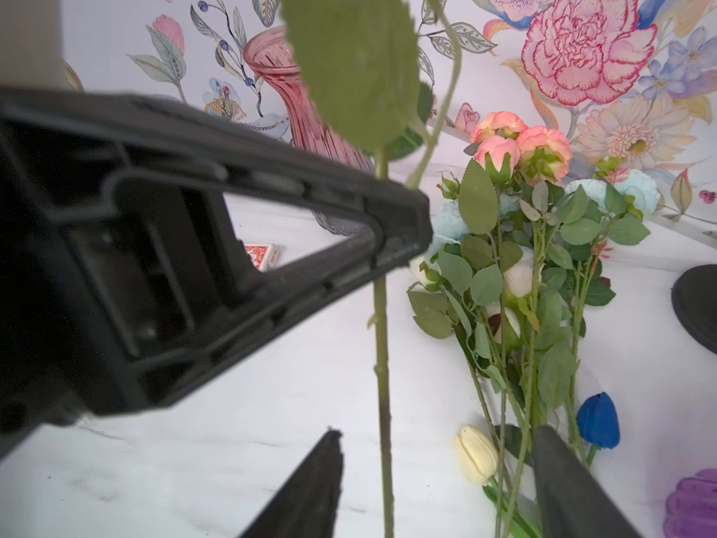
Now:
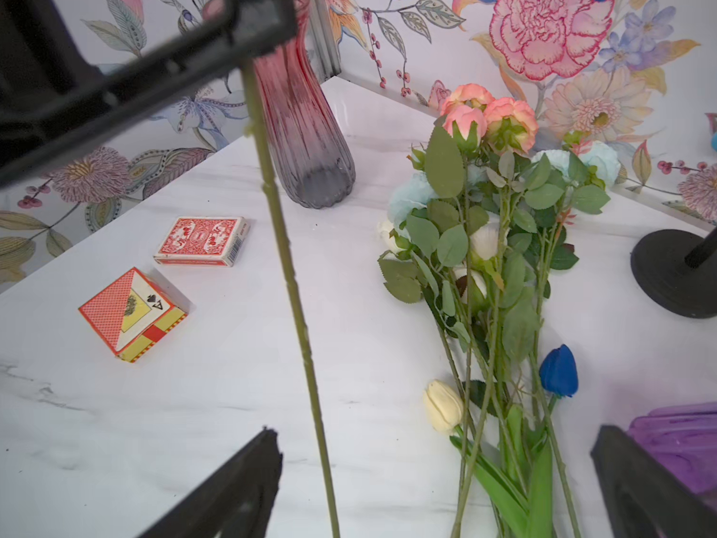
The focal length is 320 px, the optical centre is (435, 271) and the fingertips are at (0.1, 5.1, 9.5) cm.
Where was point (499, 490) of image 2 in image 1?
out of view
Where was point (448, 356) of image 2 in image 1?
[480, 397]
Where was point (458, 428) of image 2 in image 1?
[493, 479]
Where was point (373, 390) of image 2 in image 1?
[402, 431]
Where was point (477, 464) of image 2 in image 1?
[513, 521]
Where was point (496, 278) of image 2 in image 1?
[531, 317]
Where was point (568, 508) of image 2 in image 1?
out of view
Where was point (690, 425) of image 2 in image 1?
out of view
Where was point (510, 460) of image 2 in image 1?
[548, 518]
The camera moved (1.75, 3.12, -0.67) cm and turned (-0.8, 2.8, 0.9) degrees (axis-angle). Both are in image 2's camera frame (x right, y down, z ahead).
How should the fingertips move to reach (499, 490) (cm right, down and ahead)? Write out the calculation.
In image 1: out of view, so can't triangulate
Depth by eye: about 25.4 cm
Right of the camera: about 5.2 cm
Down from the camera: about 16.3 cm
Offset = (right, down, depth) - fingertips = (5.2, 16.3, 25.4) - (0.1, 5.1, 9.5) = (5.1, 11.2, 15.9) cm
Between the fingers? no
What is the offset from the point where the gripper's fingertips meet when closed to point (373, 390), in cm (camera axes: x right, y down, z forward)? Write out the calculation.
In image 1: (402, 431)
Lens distortion: small, but non-square pixels can throw off triangulation
Depth by eye: about 32.5 cm
Right of the camera: about -6.3 cm
Down from the camera: about 11.3 cm
Offset = (right, down, depth) - fingertips = (-6.3, 11.3, 32.5) - (0.1, 5.1, 9.5) = (-6.4, 6.2, 23.0) cm
Between the fingers? no
